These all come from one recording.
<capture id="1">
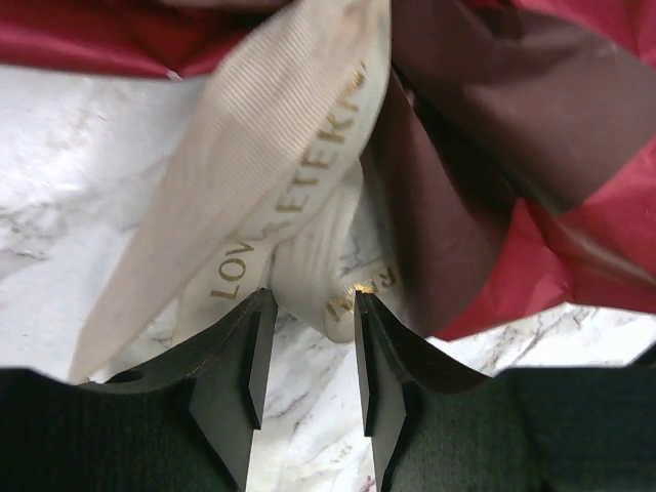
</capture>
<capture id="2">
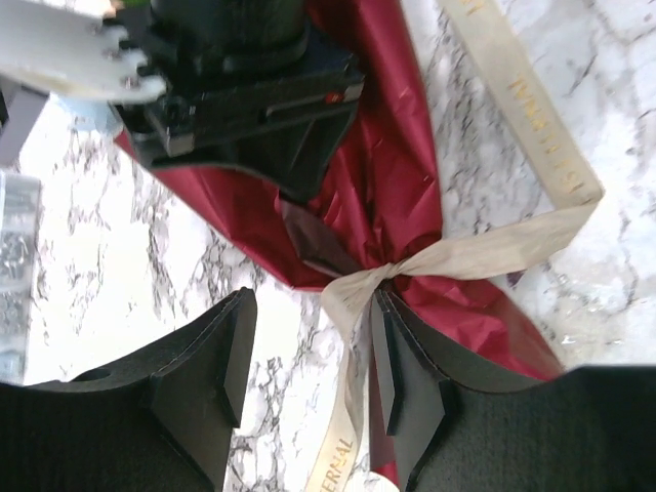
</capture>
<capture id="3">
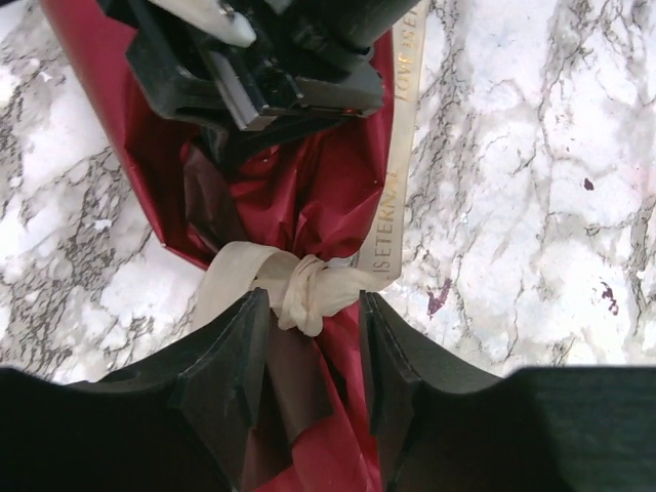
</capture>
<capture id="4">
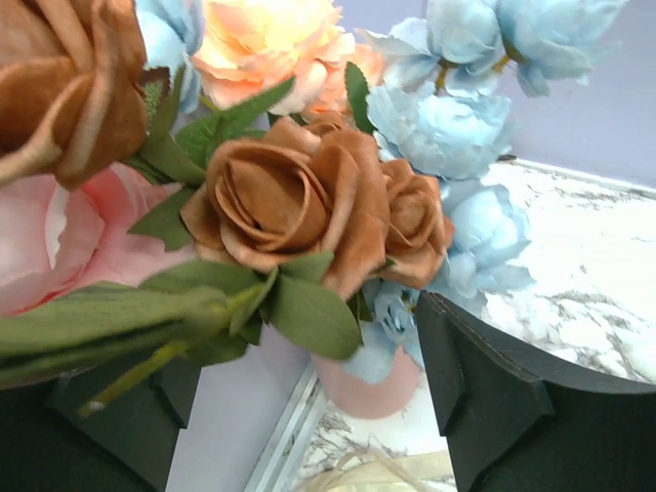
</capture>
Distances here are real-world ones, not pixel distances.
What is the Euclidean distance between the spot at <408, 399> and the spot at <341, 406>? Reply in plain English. About 8.1 centimeters, straight-line.
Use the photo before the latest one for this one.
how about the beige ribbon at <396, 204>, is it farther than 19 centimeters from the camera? Yes.
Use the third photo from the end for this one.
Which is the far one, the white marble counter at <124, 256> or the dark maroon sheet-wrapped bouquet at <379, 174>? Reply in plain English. That would be the white marble counter.
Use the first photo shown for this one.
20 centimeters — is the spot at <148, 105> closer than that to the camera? Yes.
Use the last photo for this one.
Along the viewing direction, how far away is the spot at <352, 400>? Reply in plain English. Its depth is about 43.9 centimeters.
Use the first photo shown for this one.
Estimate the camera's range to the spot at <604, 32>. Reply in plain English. Looks like 8.4 centimeters.
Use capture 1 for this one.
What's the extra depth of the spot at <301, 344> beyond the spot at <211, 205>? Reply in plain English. That's about 6.3 centimeters.
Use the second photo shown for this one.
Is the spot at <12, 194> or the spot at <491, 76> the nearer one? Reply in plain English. The spot at <491, 76>, I think.
